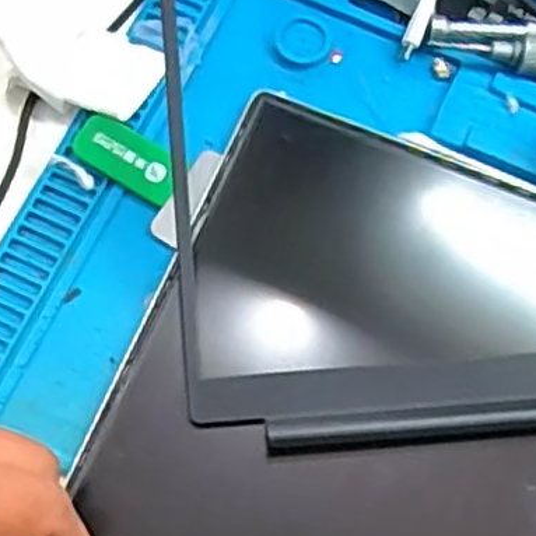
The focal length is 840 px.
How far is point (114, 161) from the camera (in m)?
0.340
